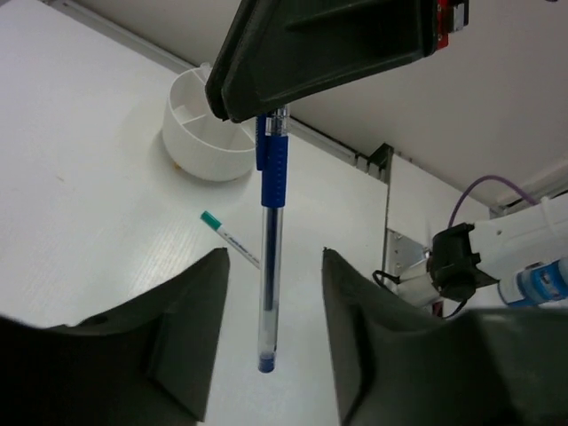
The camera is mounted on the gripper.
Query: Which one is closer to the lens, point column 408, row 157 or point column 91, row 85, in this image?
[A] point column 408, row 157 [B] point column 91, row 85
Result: [B] point column 91, row 85
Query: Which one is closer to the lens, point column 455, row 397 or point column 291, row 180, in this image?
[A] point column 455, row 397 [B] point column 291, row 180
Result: [A] point column 455, row 397
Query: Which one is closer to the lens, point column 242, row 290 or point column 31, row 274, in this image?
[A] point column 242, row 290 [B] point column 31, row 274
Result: [B] point column 31, row 274
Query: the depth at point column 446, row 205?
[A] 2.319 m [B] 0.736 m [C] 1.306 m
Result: [B] 0.736 m
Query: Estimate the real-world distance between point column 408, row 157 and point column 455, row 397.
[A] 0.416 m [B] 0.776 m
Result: [B] 0.776 m
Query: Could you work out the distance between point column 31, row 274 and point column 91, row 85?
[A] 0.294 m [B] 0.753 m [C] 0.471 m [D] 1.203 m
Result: [A] 0.294 m
